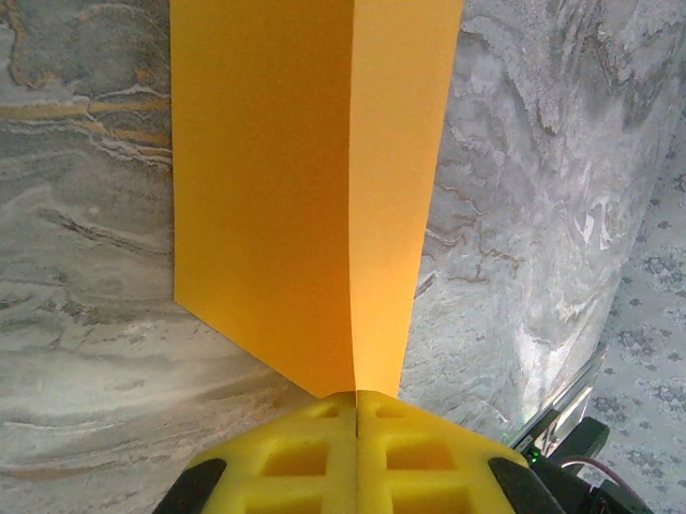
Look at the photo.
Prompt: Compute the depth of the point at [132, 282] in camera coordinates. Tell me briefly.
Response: 94 mm.

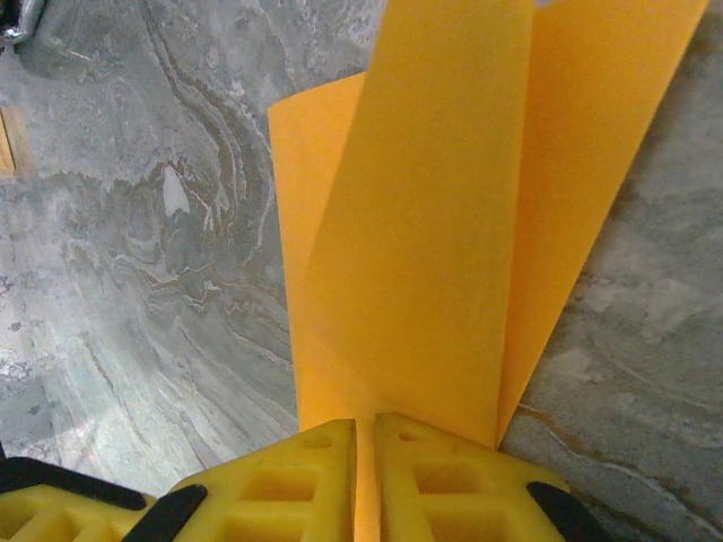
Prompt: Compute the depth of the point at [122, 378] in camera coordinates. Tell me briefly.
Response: 259 mm.

